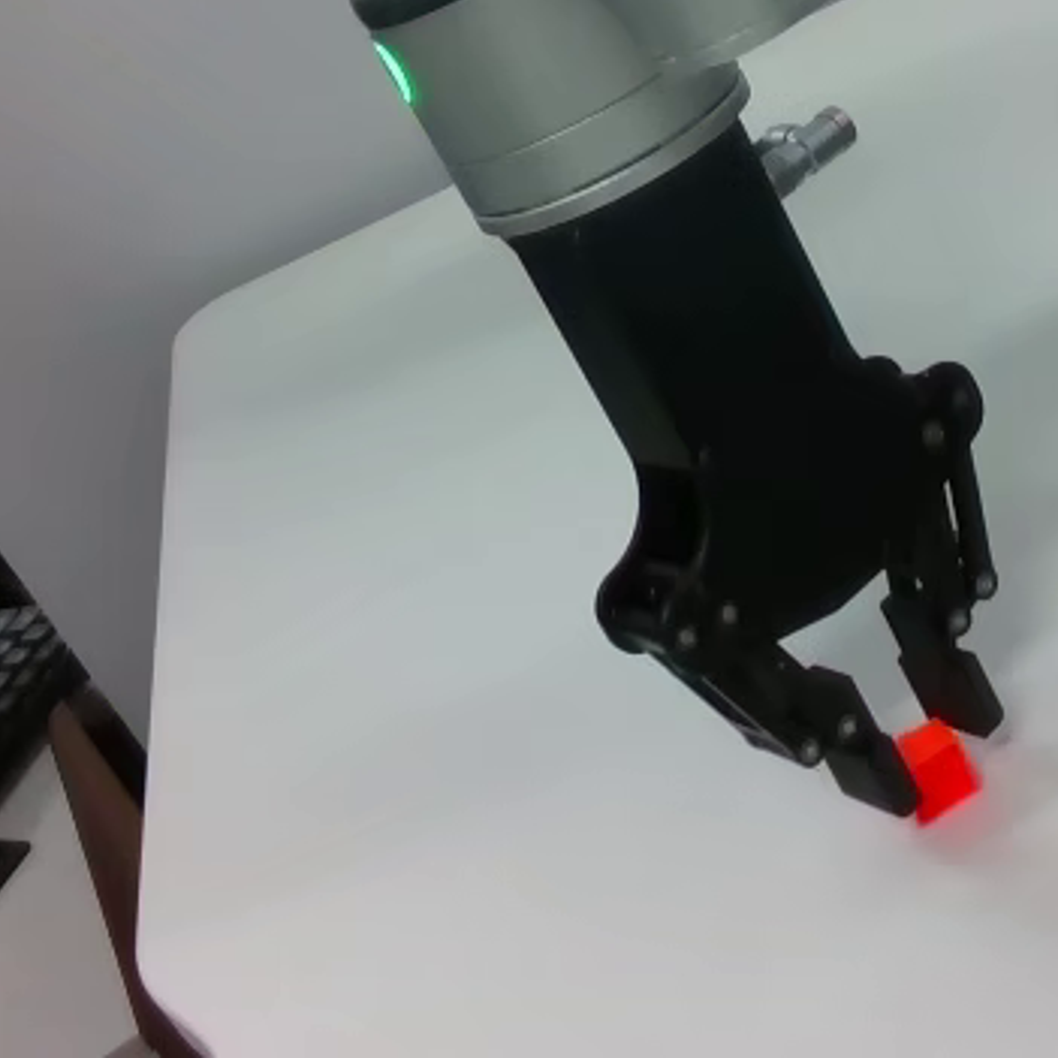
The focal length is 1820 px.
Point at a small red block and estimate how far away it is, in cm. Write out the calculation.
Pixel: (944, 770)
Opposite edges: (914, 728), (954, 809)
Size in pixels = √((954 − 914)² + (809 − 728)²) = 90 px
Actual size ≈ 2.1 cm
Depth = focal length × actual size ÷ size in pixels = 1820 × 2.1 ÷ 90 = 42.5 cm
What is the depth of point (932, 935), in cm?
37.5
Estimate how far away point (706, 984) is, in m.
0.39
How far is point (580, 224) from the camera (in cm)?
30.9
